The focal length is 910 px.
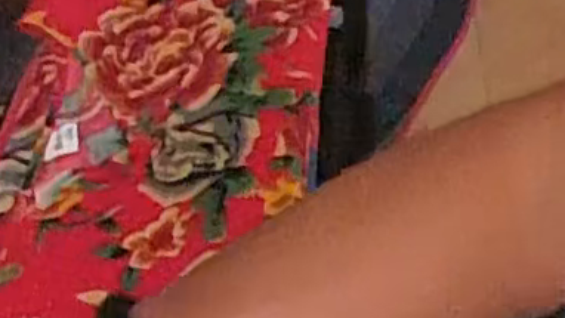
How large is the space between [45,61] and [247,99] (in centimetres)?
15.1

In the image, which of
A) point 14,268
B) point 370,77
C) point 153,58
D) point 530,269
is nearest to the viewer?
point 530,269

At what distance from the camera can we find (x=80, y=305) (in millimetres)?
478

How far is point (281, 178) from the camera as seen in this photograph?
0.532m

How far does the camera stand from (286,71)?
586mm

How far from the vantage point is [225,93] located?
577 millimetres

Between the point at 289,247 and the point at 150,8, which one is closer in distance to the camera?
the point at 289,247

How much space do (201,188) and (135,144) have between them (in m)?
0.063

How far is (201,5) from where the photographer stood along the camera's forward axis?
62.1cm

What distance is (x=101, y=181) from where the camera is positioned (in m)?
0.555

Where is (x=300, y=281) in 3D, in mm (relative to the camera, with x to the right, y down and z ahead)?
(7, 47, 349)

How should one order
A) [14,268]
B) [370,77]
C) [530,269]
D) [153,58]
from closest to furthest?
[530,269], [14,268], [153,58], [370,77]

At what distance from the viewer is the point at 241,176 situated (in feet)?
1.749

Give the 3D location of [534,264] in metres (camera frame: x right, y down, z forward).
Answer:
(0.094, 0.039, 0.338)

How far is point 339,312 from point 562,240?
0.289ft

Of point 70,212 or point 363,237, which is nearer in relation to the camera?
point 363,237

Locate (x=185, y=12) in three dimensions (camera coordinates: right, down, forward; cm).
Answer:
(-6.6, -10.0, 62.0)

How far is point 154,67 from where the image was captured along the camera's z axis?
600 mm

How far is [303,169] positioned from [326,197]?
0.562 ft

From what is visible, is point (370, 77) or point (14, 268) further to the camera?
point (370, 77)

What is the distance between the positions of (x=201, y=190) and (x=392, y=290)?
0.209 metres

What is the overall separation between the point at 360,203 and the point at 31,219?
0.863 ft

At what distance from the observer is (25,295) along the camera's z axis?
0.489 metres
